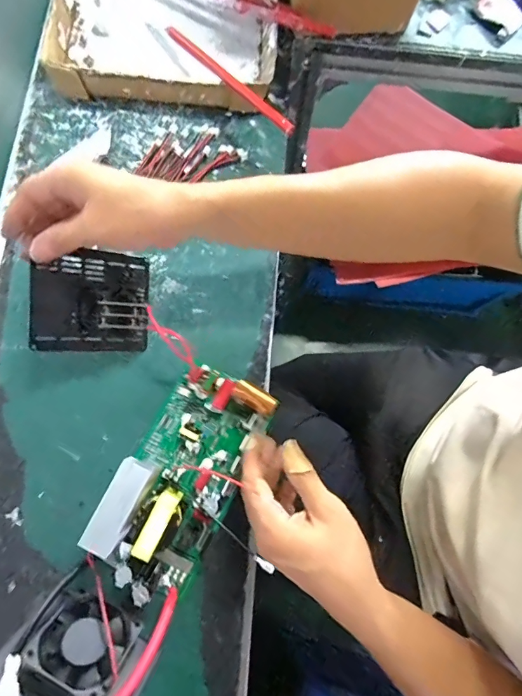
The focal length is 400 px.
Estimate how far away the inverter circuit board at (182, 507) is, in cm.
33.5
